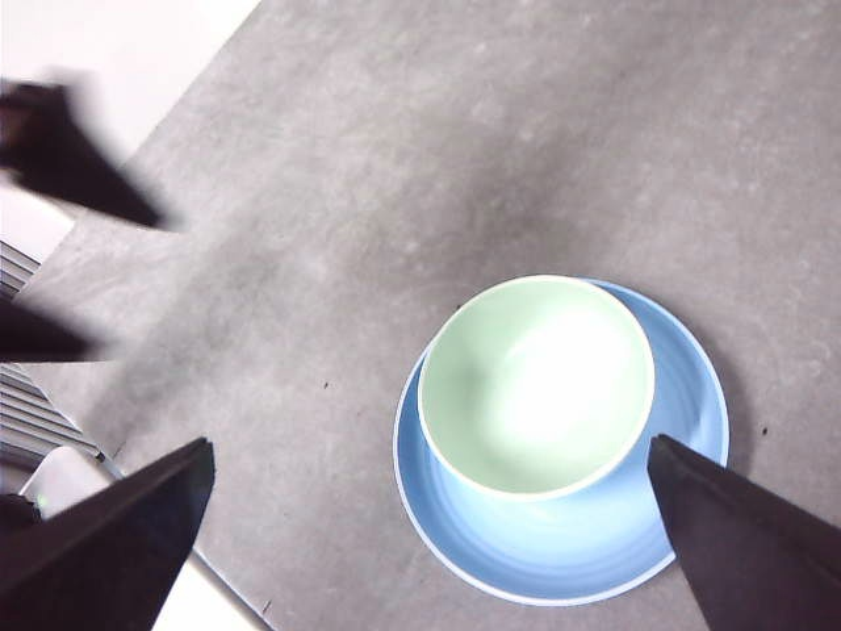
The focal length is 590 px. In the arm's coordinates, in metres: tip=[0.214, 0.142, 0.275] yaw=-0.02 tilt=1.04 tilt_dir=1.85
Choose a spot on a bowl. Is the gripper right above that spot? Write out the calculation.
Bowl: at (538, 384)
Going straight down, the gripper lands at: (641, 620)
Offset right in the image ~ -0.038 m
Offset up in the image ~ 0.139 m
Image right, in the arm's axes = (cos(yaw), sin(yaw)) = (cos(-0.02), sin(-0.02)) = (1.000, -0.020)
Image up, in the arm's axes = (-sin(yaw), cos(yaw)) = (0.020, 1.000)
Move = offset right * image right + offset up * image up = -0.038 * (1.000, -0.020) + 0.139 * (0.020, 1.000) = (-0.035, 0.140) m
Goal = tip + move = (0.214, 0.142) + (-0.035, 0.140) = (0.179, 0.282) m
Length of the move = sqrt((-0.035)**2 + 0.140**2) = 0.144 m
Lined up (within 0.02 m)? 0.144 >= 0.02, so no
